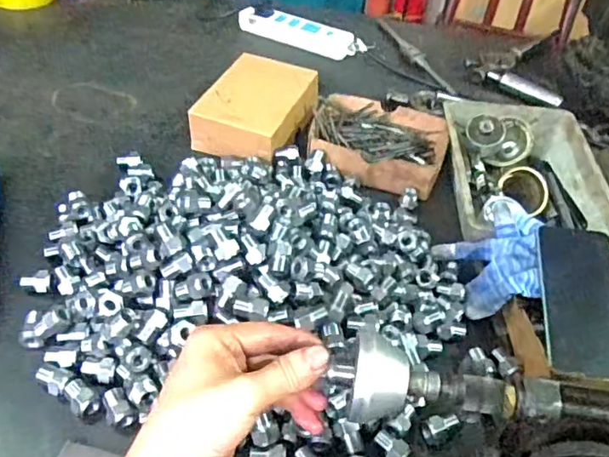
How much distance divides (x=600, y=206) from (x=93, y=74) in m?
0.73

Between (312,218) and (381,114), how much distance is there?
0.26m

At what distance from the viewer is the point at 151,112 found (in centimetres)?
79.1

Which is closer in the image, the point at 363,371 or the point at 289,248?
the point at 363,371

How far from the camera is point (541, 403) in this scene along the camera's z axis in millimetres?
314

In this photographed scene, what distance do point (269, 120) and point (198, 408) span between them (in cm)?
47.2

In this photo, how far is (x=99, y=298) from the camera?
496 mm

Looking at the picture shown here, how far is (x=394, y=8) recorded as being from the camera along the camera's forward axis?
7.723 feet

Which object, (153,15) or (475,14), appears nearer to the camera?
(153,15)

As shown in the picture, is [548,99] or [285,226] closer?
[285,226]

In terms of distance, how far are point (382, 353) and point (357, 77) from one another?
2.296 ft

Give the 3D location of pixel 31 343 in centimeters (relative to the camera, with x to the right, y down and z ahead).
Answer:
(-24.3, 10.2, 49.4)

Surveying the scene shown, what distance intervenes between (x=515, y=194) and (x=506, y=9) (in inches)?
51.37

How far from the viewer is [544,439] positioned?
33.7cm

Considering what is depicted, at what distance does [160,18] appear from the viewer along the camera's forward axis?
0.99 m

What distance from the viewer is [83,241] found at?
1.853 feet

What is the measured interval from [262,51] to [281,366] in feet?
2.57

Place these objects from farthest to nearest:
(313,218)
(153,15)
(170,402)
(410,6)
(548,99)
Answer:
(410,6)
(153,15)
(548,99)
(313,218)
(170,402)

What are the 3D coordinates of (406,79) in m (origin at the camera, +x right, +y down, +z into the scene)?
(0.167, -0.244, 0.905)

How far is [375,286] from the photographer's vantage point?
525mm

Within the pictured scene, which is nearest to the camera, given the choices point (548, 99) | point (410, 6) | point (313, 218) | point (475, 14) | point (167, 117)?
point (313, 218)

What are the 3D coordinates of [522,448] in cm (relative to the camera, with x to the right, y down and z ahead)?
(13.4, 13.5, 34.1)

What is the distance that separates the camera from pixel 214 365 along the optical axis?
30.5cm
